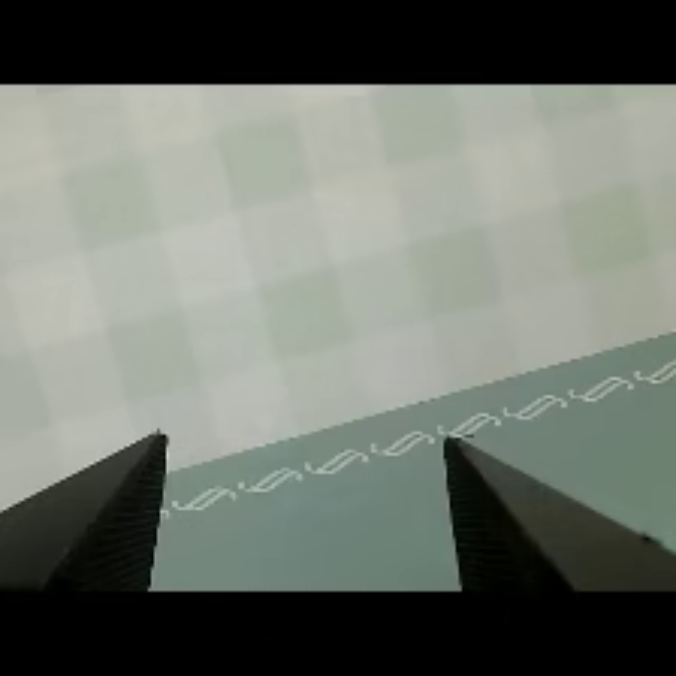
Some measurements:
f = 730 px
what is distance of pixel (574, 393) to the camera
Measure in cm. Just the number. 36.8
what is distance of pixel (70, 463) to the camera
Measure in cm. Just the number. 36.4
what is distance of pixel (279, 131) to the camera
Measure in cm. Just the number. 35.5
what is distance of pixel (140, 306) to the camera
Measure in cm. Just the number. 35.9
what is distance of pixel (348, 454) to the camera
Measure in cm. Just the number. 36.7
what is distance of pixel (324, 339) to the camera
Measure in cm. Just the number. 36.3
